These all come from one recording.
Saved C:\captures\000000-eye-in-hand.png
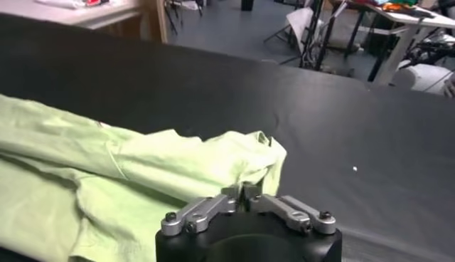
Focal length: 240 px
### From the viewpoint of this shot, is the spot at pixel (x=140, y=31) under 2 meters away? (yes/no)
yes

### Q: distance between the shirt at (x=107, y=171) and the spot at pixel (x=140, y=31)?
approx. 1.164 meters

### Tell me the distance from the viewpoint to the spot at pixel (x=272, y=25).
approx. 3.925 meters

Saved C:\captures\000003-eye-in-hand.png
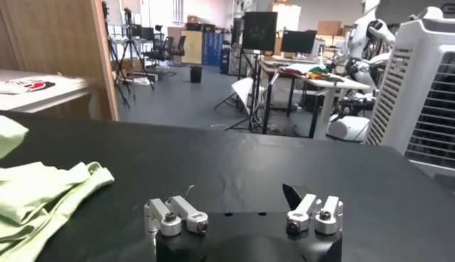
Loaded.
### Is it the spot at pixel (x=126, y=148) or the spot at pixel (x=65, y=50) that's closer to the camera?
the spot at pixel (x=126, y=148)

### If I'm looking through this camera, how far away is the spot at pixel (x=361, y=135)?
approx. 2.479 meters

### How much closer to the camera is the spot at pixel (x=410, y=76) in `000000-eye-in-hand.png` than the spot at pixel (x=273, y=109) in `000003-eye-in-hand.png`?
1.400 meters

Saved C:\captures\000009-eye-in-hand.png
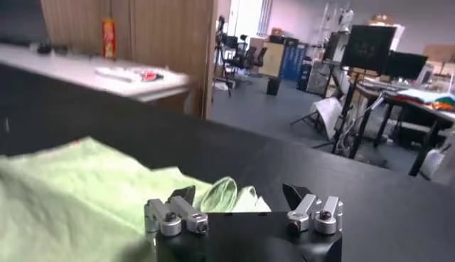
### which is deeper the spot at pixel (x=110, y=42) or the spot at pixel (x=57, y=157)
the spot at pixel (x=110, y=42)

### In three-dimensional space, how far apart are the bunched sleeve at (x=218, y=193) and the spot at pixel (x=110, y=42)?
approx. 1.338 meters

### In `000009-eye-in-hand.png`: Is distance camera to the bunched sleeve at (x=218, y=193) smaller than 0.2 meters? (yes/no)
no

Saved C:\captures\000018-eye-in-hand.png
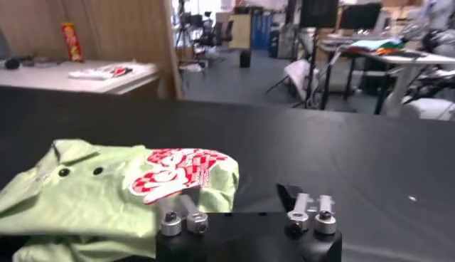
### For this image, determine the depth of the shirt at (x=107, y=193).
approx. 0.273 meters

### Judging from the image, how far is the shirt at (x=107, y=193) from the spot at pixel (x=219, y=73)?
approx. 4.552 meters

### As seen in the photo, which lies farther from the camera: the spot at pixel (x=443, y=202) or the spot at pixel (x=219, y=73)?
the spot at pixel (x=219, y=73)

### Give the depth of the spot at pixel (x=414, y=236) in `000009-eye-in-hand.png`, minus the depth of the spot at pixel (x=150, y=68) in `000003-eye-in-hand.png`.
-5.564 meters

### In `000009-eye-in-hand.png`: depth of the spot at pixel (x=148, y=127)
approx. 0.494 meters

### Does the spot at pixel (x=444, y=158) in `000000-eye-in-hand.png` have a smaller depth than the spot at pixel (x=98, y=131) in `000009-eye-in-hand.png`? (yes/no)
yes

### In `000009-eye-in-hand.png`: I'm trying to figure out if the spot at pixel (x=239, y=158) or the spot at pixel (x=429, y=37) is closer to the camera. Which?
the spot at pixel (x=239, y=158)

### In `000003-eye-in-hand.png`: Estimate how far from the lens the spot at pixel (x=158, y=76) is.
approx. 5.404 meters

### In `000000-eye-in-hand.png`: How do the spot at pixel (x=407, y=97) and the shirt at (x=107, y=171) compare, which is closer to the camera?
the shirt at (x=107, y=171)

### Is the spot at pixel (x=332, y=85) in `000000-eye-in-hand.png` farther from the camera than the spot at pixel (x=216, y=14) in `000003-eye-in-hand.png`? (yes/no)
no

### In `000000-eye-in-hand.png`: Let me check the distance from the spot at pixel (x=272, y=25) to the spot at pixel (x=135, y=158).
approx. 4.193 meters

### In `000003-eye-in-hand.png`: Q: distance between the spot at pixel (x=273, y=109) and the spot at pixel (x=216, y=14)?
approx. 4.384 meters

